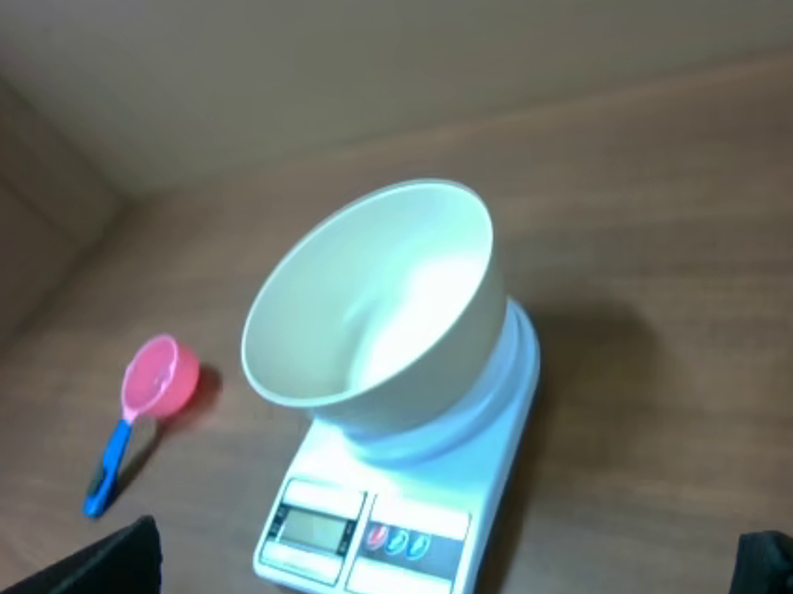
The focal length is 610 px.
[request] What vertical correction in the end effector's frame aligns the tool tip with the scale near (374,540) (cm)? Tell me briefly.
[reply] It's 17.5cm down.
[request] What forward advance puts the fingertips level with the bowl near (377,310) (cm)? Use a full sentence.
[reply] The fingertips would draw level with the bowl near (377,310) after a forward move of 32.3cm.
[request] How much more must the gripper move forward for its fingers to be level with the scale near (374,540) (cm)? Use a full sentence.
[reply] In the gripper's forward direction, the gap from the tips to the scale near (374,540) measures 19.1cm.
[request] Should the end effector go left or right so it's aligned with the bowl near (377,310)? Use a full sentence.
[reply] For alignment with the bowl near (377,310), the direction of travel is left.
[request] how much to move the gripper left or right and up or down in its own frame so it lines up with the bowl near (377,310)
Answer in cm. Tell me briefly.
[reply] You'd move 5.7cm left and 8.9cm down.
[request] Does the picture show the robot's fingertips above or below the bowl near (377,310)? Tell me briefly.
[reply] In the picture, the robot's fingertips are below the bowl near (377,310).
